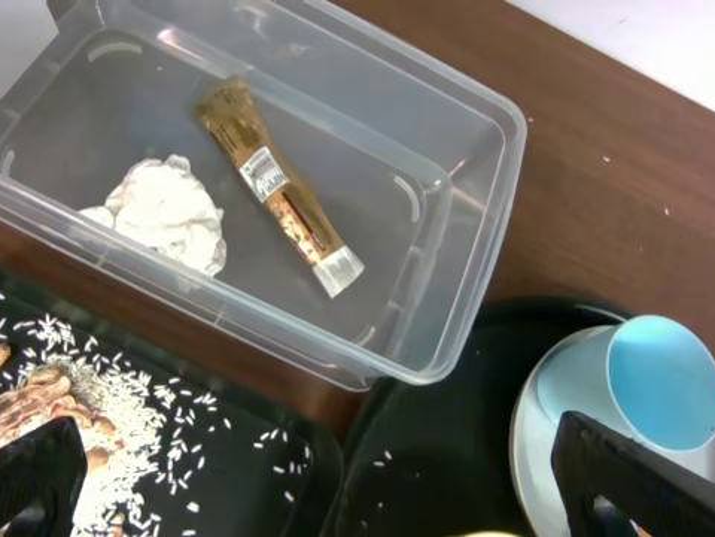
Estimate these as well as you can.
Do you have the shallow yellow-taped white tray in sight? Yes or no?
no
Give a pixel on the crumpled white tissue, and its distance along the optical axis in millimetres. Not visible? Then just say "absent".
(167, 212), 279 millimetres
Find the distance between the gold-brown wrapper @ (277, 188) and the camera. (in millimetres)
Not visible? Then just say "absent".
319 millimetres
